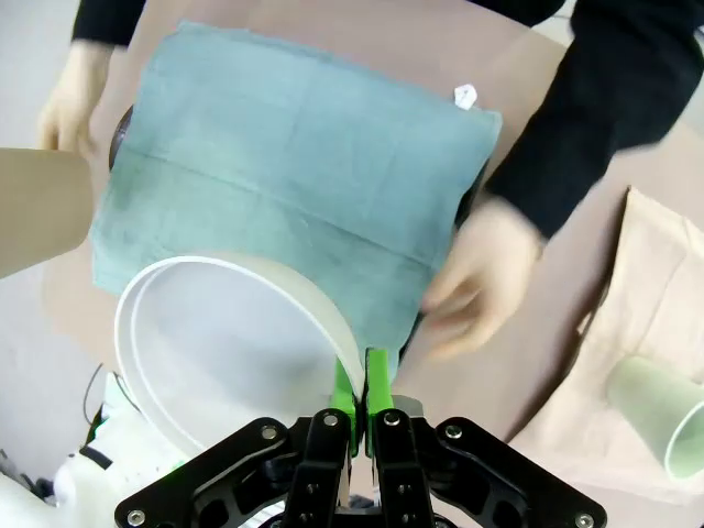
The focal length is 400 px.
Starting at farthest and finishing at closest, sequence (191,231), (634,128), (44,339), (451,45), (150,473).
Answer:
(44,339)
(150,473)
(191,231)
(451,45)
(634,128)

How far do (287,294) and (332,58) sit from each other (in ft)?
1.185

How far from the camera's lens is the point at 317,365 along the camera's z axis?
0.548 feet

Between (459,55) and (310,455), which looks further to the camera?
(459,55)

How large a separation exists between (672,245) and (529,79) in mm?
253

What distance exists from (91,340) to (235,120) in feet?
1.187

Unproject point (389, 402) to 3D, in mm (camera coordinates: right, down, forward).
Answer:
(10, 40, 120)

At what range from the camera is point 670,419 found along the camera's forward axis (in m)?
0.257

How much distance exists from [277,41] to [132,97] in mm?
204

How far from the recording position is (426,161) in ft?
1.287

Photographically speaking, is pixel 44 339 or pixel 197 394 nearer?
pixel 197 394

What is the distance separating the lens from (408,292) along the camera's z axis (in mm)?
409

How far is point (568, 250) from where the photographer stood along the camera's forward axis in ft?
1.292

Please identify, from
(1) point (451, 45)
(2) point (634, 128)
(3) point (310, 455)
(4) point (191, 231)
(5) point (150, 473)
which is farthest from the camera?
(5) point (150, 473)

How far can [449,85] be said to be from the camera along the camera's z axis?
0.386m

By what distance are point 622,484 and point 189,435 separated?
549mm

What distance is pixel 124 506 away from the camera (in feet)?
0.232

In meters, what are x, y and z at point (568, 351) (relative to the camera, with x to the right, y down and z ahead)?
(0.241, 0.090, 0.406)

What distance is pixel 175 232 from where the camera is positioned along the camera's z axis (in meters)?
0.430

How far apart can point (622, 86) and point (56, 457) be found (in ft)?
7.977

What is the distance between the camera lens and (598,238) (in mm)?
388

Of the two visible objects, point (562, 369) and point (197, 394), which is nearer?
point (197, 394)

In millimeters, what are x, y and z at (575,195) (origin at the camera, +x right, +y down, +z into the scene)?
(159, -56, 257)
